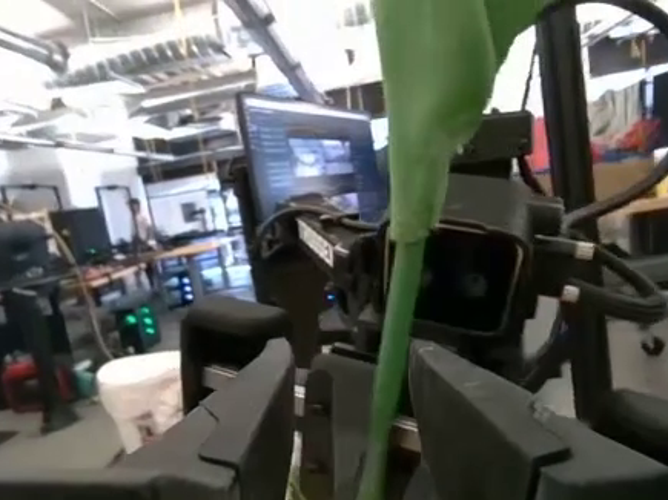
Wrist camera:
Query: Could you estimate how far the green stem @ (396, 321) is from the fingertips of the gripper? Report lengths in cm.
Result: 3.0
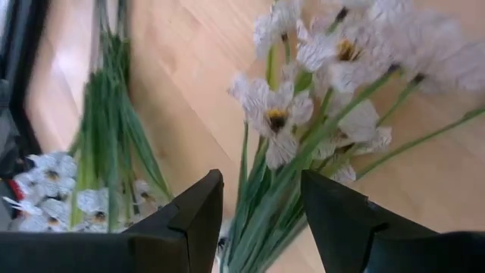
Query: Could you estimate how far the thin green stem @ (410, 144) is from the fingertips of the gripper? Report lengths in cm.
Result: 6.3
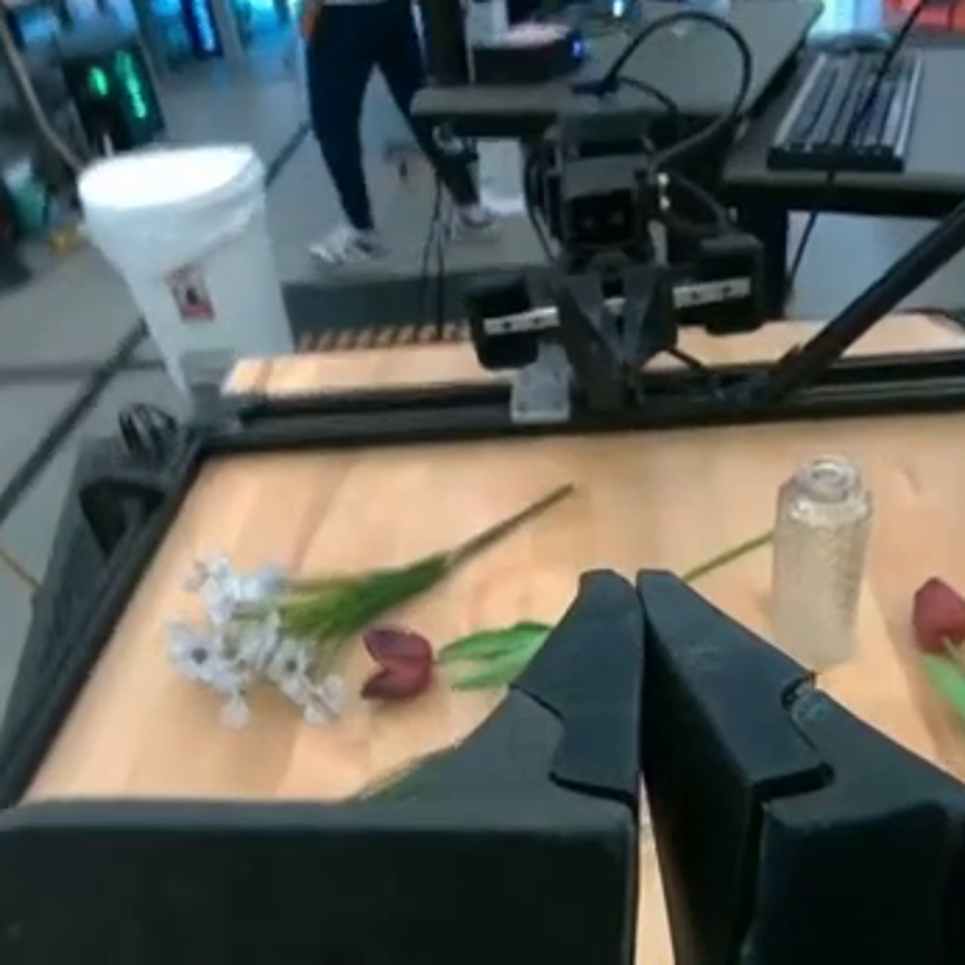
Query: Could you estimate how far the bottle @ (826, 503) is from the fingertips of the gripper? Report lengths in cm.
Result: 42.3
